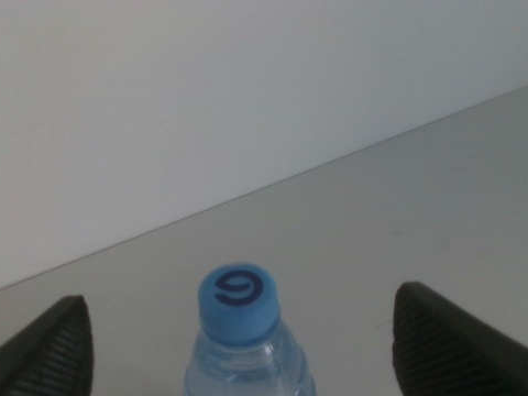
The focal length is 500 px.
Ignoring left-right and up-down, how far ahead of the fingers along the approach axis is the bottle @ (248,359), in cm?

6.9 centimeters

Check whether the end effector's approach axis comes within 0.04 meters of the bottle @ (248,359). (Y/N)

N

